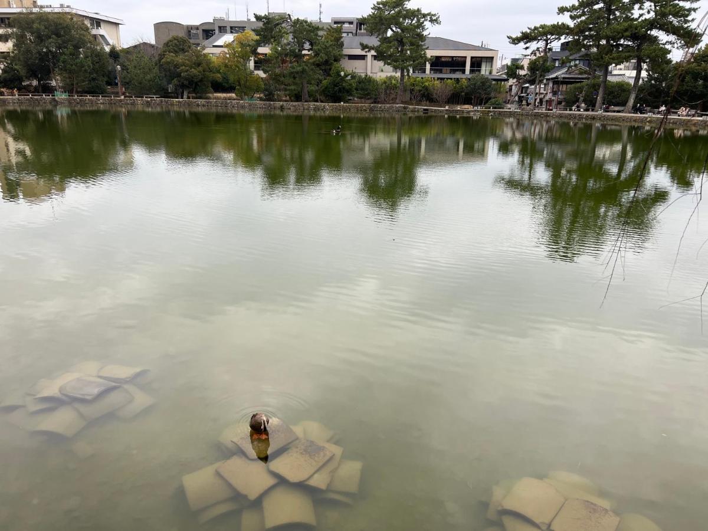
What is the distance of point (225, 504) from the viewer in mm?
2680

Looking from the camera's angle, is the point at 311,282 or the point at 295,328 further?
the point at 311,282

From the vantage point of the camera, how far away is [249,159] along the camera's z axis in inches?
557

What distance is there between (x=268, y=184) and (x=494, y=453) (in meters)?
8.58

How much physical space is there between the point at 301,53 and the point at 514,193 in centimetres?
3437

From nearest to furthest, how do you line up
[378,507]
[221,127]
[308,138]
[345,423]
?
[378,507] → [345,423] → [308,138] → [221,127]

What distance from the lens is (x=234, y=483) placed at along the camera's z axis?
9.05 ft

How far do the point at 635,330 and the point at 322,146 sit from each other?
46.1 ft

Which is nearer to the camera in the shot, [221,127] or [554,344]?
[554,344]

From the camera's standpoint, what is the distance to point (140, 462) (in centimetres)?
299

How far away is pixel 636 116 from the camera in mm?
31375

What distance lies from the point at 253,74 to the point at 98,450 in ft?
143

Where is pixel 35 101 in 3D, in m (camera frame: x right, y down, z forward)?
(-24.71, -12.73, 37.31)

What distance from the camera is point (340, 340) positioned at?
4332 millimetres

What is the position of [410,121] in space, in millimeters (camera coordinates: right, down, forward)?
(3677, -9278, 31094)

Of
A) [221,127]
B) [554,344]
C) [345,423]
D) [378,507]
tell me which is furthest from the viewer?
[221,127]

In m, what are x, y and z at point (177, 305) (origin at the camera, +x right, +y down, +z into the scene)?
(-1.78, 0.41, 4.88)

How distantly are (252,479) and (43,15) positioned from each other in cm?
4513

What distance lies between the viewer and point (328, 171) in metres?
12.4

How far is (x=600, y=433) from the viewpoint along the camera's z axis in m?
3.34

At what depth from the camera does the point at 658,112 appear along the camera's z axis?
3069 cm

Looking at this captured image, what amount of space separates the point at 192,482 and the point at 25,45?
4481 centimetres
